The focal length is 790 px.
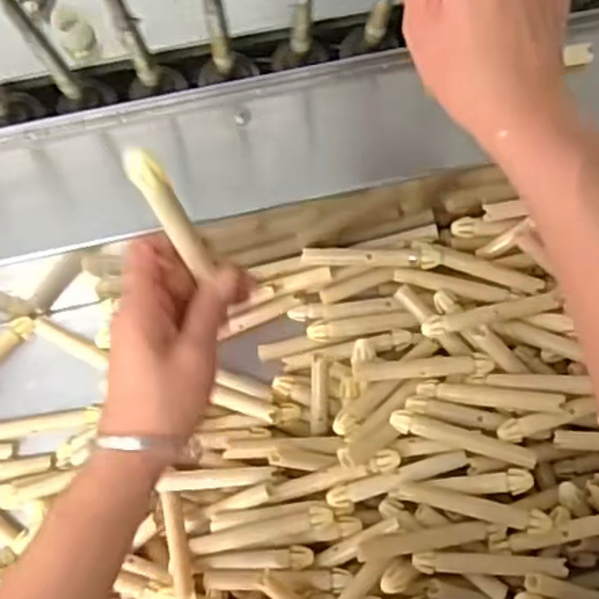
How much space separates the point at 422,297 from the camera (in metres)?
0.653

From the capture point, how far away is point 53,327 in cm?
70.4

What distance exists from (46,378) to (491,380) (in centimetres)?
38.3

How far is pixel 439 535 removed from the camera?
0.573 metres

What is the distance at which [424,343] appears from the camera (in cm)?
65.3

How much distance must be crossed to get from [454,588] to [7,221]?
1.552 ft

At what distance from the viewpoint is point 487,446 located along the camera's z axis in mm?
594

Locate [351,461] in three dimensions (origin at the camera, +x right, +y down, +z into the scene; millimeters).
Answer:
(40, 123, 592)

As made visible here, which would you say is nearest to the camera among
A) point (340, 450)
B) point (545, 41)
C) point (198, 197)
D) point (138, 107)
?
point (545, 41)

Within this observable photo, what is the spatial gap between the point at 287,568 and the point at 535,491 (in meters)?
0.201

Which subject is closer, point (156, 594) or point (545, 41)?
point (545, 41)

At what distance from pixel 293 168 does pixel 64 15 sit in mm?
208

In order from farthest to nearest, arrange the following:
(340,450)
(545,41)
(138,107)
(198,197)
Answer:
1. (198,197)
2. (340,450)
3. (138,107)
4. (545,41)

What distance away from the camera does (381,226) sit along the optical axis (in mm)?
670

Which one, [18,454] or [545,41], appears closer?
[545,41]

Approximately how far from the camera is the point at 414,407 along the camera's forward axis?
0.607 metres

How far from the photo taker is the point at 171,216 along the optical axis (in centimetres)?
43.4

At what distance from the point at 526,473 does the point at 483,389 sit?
74 mm

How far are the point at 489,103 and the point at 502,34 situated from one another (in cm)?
2.9

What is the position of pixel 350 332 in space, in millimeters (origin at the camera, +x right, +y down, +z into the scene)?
(43, 29, 662)

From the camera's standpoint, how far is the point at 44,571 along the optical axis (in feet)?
1.270

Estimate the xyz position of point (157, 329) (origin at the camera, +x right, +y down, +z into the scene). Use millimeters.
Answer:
(-76, 17, 432)

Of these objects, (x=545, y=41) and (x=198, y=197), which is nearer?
(x=545, y=41)
